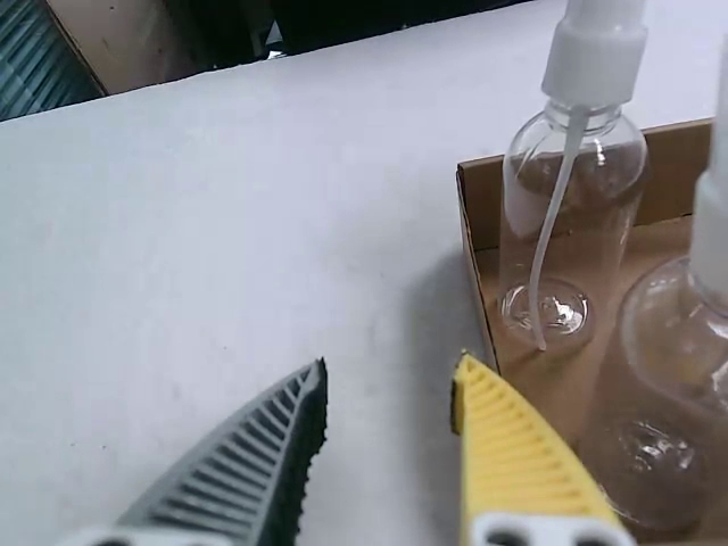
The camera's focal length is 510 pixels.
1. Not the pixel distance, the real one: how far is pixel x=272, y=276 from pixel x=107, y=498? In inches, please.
6.1
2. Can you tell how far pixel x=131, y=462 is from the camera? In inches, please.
10.9
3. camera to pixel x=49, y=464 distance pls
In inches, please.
11.3
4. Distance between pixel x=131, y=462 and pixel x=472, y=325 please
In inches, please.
7.9
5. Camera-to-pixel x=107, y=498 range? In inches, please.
10.5
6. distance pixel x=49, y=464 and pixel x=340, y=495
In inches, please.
6.7
